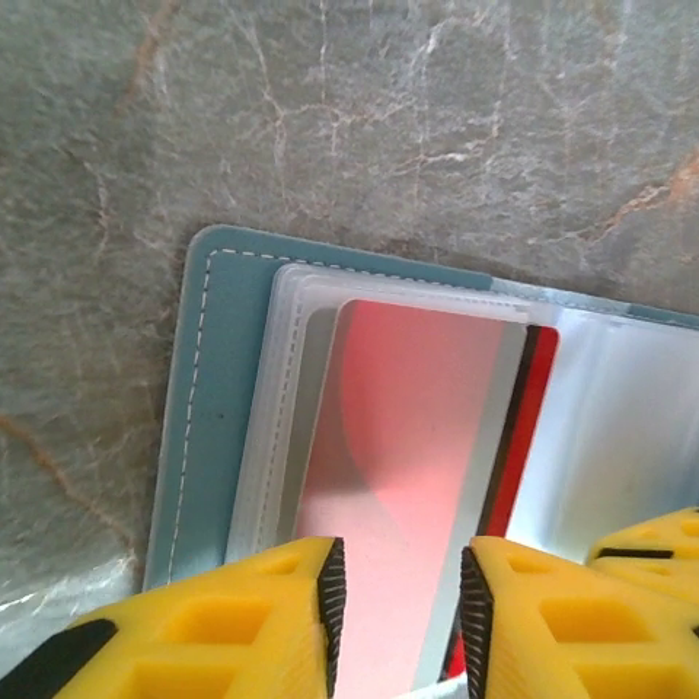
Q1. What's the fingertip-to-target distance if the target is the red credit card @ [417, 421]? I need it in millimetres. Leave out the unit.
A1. 29

